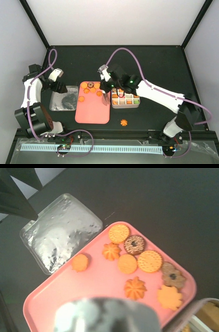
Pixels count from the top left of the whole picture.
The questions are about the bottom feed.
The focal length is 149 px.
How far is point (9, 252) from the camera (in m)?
0.41
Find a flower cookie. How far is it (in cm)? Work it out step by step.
Position in the image: (135, 288)
Edge pixels: (124, 292), (144, 285)
Apparent size = √((144 − 124)² + (292 − 285)²) = 21 px
Physical size ≈ 4.0 cm
Depth = focal length × physical size ÷ apparent size = 149 × 4.0 ÷ 21 = 28.4 cm
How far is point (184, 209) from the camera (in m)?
0.33
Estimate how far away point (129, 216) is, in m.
0.36
